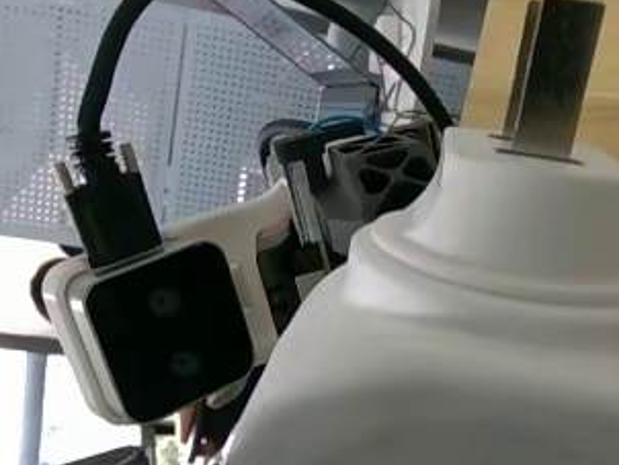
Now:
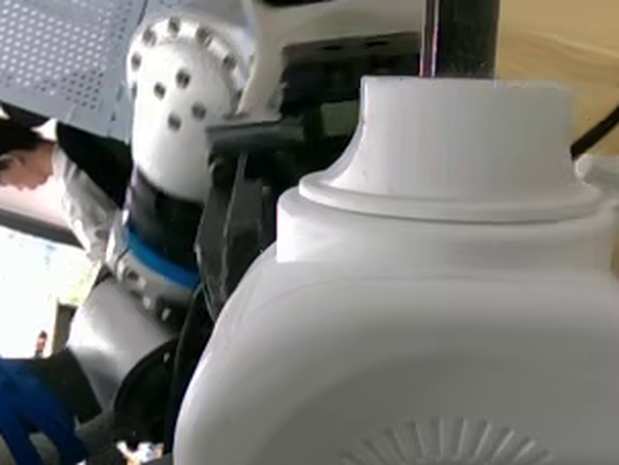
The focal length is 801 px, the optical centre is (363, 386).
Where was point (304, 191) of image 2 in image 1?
moved
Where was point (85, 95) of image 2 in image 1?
hidden
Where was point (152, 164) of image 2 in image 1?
moved
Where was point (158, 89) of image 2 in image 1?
moved
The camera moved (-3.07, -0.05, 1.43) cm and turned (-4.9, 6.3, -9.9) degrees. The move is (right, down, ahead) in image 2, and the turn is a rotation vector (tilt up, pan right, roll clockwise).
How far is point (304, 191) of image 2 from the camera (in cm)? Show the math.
Match in image 1: it moved, so can't triangulate
Depth by eye ~ 8.2 cm
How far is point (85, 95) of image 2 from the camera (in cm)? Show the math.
Match in image 1: hidden, so can't triangulate
Depth by eye ~ 130.5 cm
